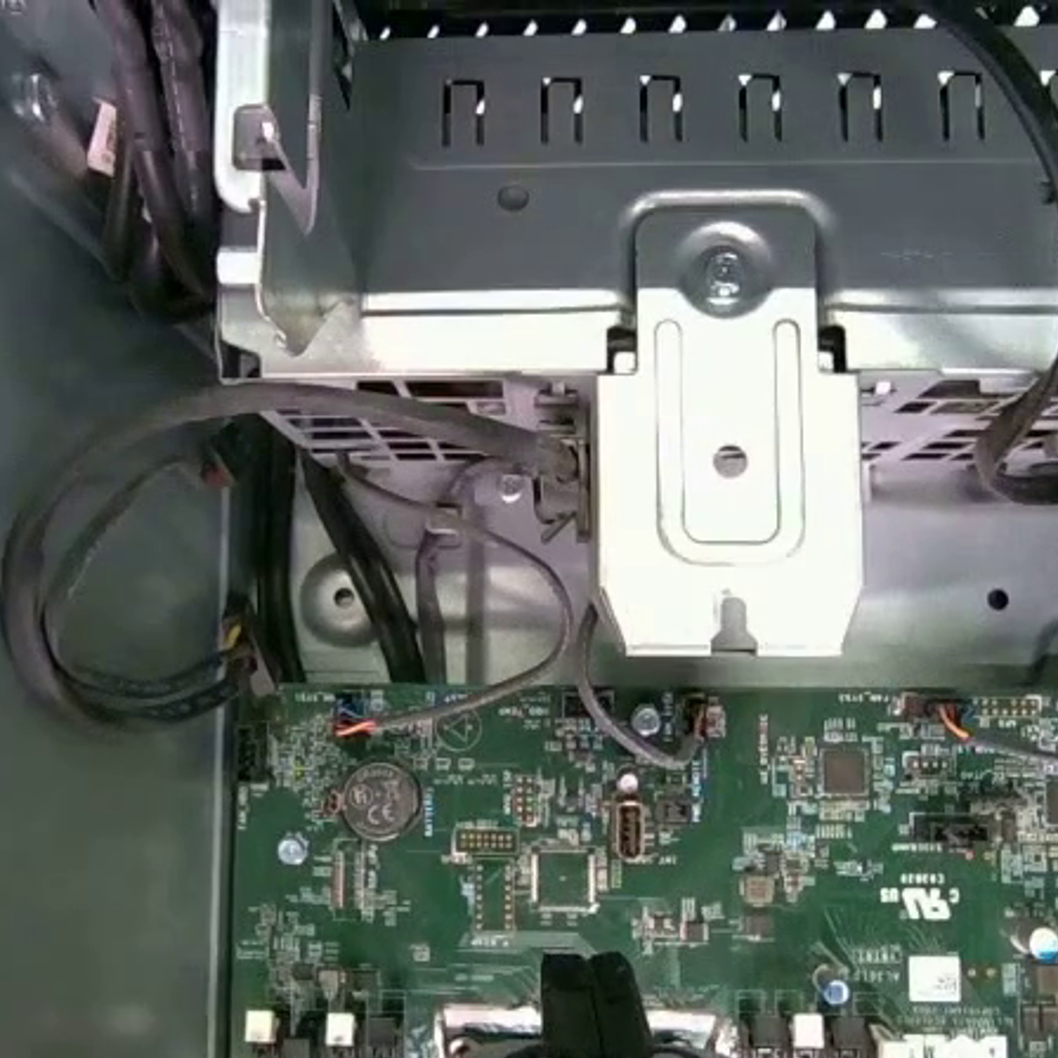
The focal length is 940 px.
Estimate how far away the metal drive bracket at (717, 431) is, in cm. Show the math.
Actual size ≈ 4.8 cm
Endpoints: (595, 435), (855, 428)
Size in the image = √((855 - 595)² + (435 - 428)²) = 260 px
Distance from the camera = focal length × actual size / size in the image = 940 × 4.8 / 260 = 17.4 cm
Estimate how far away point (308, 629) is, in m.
0.270
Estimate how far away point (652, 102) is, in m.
0.177
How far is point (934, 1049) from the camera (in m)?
0.240
